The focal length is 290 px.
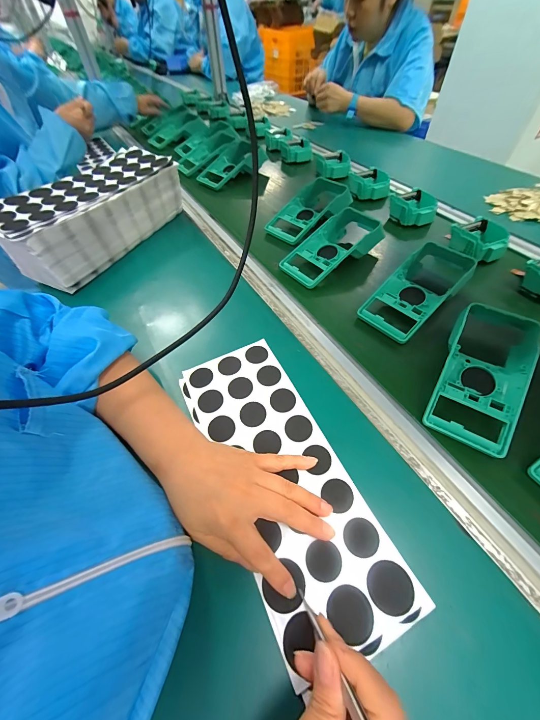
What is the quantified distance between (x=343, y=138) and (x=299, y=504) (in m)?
1.106

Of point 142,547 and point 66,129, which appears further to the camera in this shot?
point 66,129

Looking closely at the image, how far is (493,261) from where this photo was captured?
0.487 meters

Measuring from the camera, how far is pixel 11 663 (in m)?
0.137

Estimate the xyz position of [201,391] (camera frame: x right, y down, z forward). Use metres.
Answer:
(-0.083, 0.038, 0.345)

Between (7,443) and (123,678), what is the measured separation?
0.158 m

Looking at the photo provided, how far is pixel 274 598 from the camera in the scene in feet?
0.741

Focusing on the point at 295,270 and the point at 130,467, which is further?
the point at 295,270

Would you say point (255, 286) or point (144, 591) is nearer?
point (144, 591)

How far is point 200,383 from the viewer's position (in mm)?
353

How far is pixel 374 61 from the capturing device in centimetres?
92.8

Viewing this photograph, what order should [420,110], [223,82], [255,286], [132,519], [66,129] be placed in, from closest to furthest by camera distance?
[132,519] → [255,286] → [66,129] → [420,110] → [223,82]

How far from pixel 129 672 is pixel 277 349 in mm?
305

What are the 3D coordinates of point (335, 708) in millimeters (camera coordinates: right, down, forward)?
(36, 192, 158)

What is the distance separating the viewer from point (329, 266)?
46.9 cm

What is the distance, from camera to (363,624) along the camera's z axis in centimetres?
21.5

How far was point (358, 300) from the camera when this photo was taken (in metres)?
0.449

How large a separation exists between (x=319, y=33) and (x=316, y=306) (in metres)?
2.614

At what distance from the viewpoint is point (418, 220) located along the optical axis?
0.565 metres

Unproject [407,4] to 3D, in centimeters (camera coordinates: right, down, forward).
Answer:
(38.4, -99.0, 79.4)

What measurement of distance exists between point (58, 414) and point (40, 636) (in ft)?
0.457

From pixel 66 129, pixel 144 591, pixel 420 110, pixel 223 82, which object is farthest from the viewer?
pixel 223 82

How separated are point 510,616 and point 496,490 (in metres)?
0.098
